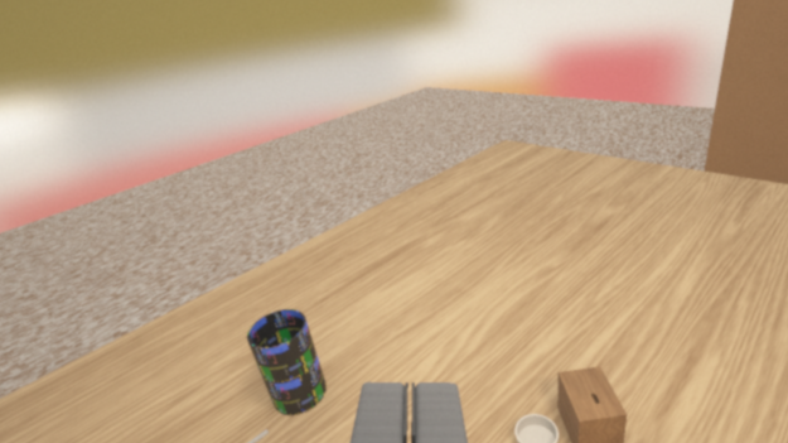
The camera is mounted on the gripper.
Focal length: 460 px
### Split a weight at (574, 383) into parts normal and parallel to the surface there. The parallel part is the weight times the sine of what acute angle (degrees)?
0

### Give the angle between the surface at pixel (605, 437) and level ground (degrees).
90

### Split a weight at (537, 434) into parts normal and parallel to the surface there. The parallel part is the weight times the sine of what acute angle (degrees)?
0

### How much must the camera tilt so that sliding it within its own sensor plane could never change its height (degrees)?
63

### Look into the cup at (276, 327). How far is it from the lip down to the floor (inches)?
4.1

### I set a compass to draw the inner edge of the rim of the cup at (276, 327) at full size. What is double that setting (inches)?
2.6

